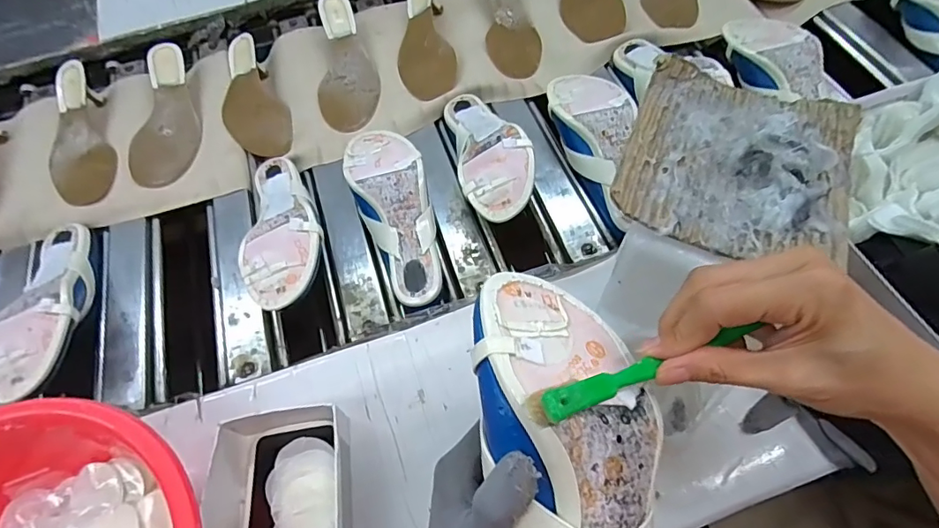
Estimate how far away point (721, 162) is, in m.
0.347
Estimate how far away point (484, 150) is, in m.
0.572
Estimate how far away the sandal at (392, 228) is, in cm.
57.5
